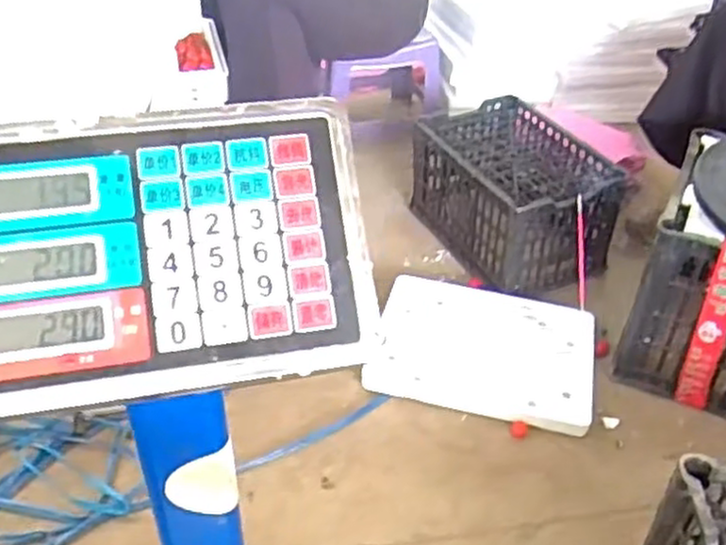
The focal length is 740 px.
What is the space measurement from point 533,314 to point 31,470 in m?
0.812

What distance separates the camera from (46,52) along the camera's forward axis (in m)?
0.999

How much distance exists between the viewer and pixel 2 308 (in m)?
0.366

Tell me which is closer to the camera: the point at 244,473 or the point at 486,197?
the point at 244,473

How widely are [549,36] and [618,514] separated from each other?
1.069 m

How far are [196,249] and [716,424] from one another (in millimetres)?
970

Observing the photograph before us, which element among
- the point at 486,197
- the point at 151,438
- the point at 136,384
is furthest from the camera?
the point at 486,197

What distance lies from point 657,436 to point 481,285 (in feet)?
1.304

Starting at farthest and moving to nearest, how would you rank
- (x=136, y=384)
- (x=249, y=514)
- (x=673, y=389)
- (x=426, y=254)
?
(x=426, y=254)
(x=673, y=389)
(x=249, y=514)
(x=136, y=384)

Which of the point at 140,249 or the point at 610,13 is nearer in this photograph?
the point at 140,249

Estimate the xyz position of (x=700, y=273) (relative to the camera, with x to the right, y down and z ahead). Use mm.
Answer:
(457, 2, 1005)

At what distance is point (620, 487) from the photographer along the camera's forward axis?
40.36 inches

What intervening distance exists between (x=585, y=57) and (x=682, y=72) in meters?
0.435

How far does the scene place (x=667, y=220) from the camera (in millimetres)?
1010

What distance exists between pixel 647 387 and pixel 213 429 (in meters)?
0.852

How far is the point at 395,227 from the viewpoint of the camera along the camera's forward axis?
4.874 ft

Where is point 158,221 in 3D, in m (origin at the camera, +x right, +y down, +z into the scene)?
(-0.106, -0.027, 0.383)

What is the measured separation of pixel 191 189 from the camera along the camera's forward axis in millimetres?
389

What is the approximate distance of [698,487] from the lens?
77.3cm

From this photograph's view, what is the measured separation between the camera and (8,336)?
36.3cm

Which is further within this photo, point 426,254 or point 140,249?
point 426,254

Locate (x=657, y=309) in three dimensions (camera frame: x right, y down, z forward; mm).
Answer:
(421, 53, 1061)

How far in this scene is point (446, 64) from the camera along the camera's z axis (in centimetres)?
163.8
